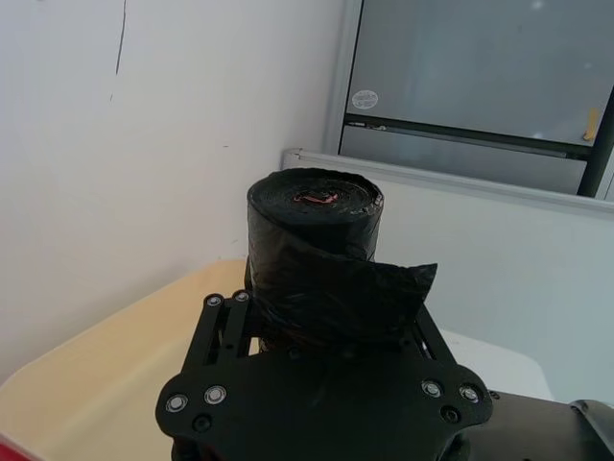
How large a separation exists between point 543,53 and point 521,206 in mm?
413

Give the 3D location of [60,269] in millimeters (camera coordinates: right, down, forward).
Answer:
(-237, 33, 360)

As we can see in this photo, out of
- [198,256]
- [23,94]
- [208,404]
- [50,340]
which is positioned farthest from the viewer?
[198,256]

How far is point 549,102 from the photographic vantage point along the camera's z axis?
847 mm

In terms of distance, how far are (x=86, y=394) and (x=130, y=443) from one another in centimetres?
5.9

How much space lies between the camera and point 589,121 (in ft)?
2.732

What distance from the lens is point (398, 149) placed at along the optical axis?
96.1cm

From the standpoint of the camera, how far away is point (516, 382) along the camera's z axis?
0.511m

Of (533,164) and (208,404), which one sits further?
(533,164)

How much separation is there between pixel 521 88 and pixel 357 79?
1.248 ft

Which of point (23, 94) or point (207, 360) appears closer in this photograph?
point (207, 360)

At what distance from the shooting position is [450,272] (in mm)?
729

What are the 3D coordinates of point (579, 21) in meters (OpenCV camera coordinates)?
(0.581, -0.455, 0.801)

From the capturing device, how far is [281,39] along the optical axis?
656mm

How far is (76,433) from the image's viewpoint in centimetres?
31.3

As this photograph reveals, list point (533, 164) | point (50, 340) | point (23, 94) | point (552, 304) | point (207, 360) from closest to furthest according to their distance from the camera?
point (207, 360) → point (23, 94) → point (50, 340) → point (552, 304) → point (533, 164)

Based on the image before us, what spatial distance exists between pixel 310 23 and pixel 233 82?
29.5cm

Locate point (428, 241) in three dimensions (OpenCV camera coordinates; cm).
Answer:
(23.2, 1.3, 72.8)

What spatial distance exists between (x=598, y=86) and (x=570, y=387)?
2.084ft

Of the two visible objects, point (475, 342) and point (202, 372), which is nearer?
point (202, 372)

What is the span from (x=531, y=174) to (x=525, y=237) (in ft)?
0.954

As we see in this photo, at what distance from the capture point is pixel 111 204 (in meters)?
0.400

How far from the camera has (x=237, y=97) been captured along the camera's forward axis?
0.572 meters
